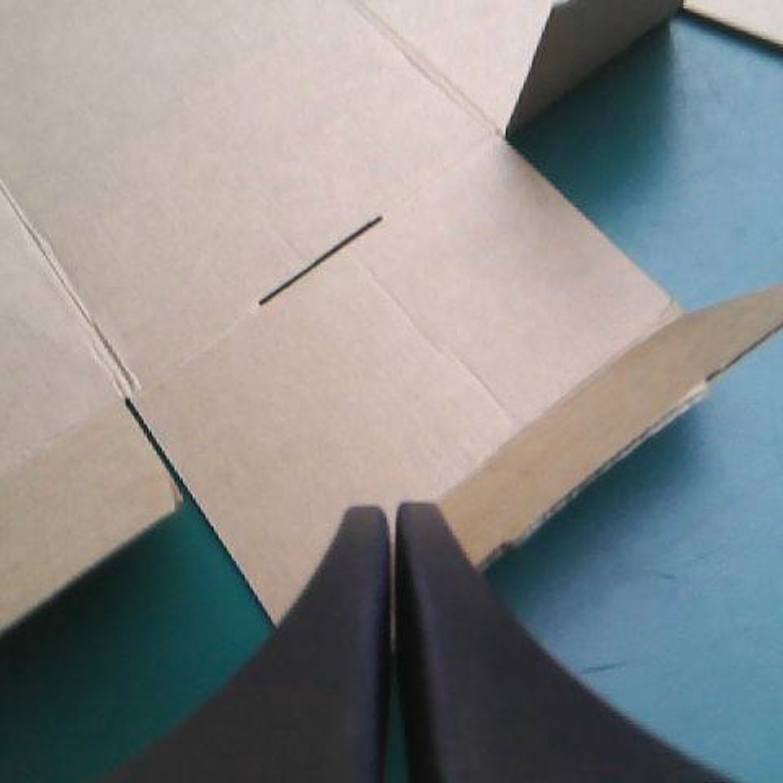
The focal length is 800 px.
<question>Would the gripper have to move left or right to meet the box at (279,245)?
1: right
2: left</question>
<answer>2</answer>
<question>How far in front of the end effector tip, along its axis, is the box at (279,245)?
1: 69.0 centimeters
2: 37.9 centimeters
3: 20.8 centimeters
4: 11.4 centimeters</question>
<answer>3</answer>
